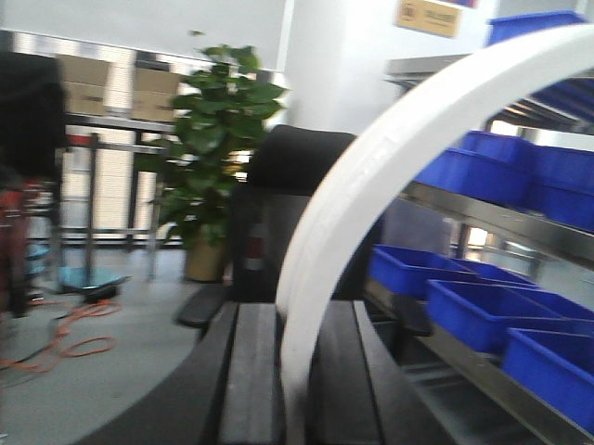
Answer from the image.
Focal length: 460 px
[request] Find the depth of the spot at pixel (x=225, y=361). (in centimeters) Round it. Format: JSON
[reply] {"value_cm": 8}
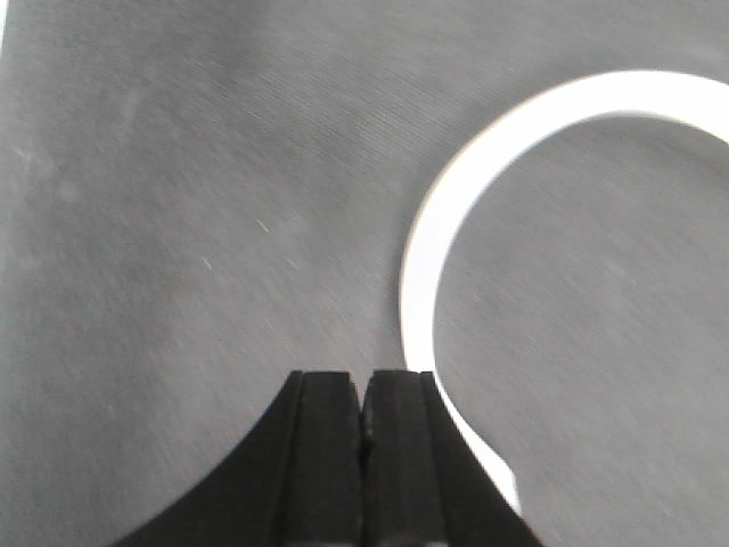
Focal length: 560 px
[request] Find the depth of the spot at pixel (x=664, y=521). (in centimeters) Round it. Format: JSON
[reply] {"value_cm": 22}
